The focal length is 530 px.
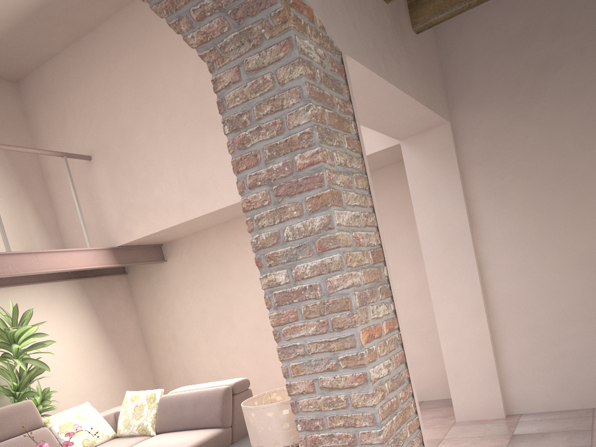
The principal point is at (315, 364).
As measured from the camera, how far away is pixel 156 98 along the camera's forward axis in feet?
16.5

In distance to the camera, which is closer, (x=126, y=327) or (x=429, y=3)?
(x=429, y=3)

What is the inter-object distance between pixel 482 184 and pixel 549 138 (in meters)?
0.51

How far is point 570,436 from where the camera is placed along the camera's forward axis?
135 inches

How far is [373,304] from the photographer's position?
2.18 meters

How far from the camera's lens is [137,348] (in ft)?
21.9

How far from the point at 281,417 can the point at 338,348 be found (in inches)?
19.7

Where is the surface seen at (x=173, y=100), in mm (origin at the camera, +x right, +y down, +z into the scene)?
(-1330, -2472, 4938)

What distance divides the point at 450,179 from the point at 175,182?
107 inches

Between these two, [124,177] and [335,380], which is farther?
[124,177]

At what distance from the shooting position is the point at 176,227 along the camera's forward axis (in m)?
5.42

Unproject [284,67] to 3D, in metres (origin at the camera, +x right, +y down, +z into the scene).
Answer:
(-0.12, -1.08, 1.92)

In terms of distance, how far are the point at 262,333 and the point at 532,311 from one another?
9.75 feet

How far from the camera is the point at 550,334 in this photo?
3873 mm

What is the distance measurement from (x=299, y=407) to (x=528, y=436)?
205cm

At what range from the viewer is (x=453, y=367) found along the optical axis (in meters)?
4.19

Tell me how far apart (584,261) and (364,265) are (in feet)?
7.48

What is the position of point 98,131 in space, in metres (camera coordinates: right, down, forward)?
(-2.24, -2.40, 5.45)

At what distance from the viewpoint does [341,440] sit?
2.17 meters

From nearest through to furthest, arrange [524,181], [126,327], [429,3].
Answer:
[429,3] < [524,181] < [126,327]

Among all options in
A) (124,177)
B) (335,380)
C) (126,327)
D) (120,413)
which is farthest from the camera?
(126,327)

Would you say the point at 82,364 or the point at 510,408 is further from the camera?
the point at 82,364

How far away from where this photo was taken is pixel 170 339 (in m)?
6.57
